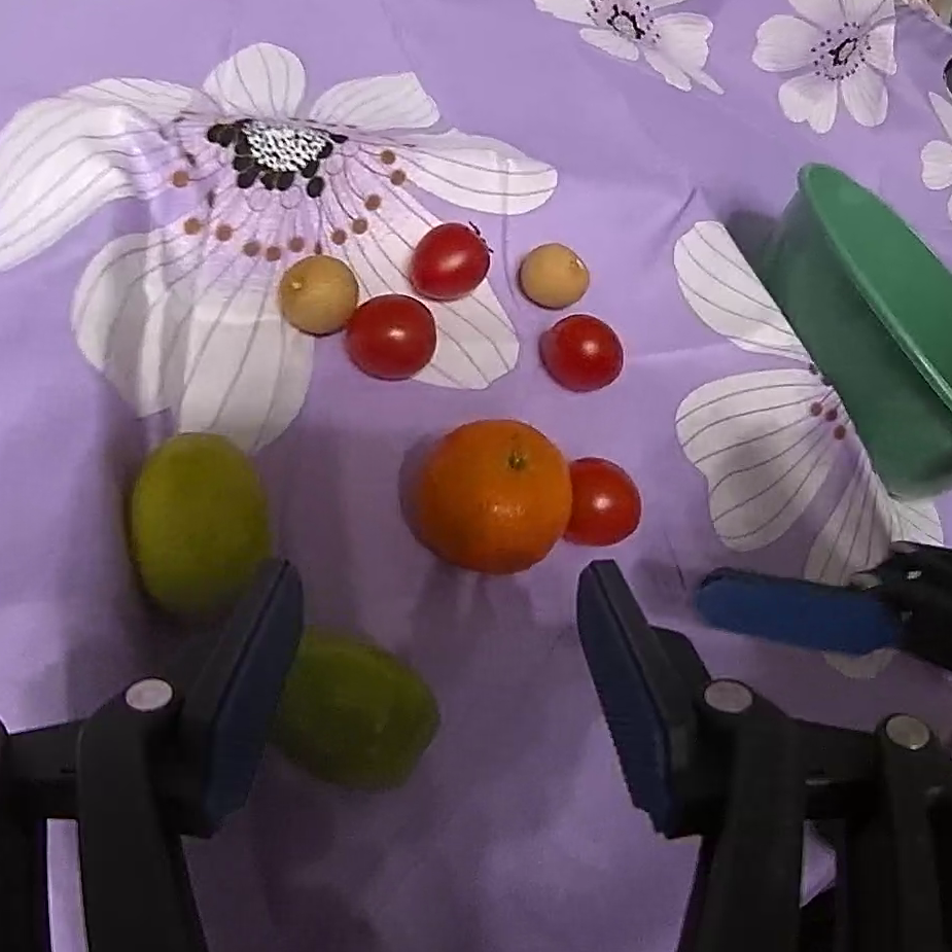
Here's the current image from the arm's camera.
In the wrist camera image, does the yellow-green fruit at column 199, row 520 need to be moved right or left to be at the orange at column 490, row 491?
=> right
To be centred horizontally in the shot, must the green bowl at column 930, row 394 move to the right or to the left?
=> left
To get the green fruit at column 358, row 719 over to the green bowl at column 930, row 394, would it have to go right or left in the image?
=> right
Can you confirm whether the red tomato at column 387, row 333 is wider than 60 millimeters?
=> No
